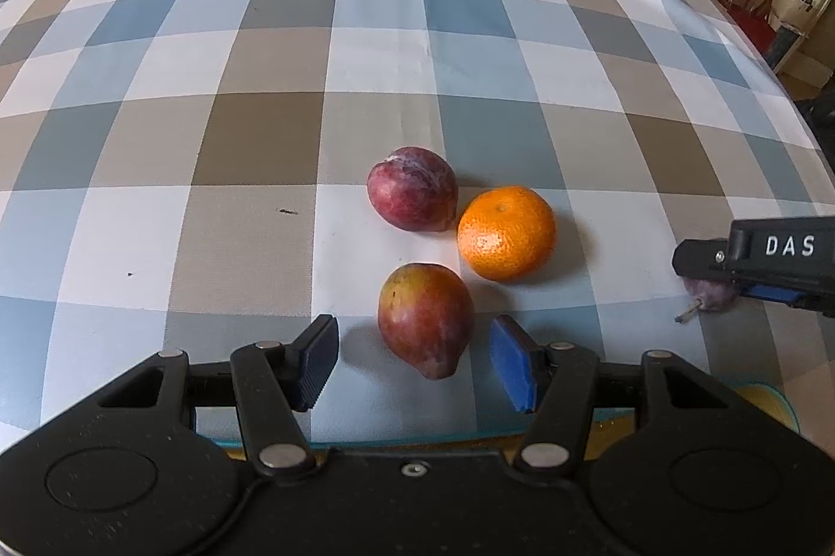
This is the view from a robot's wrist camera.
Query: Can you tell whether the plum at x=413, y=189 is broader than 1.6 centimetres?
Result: Yes
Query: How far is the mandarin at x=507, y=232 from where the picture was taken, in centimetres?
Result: 16.9
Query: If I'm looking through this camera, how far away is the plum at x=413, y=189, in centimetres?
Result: 17.6
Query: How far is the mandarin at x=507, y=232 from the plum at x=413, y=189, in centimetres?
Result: 4.0
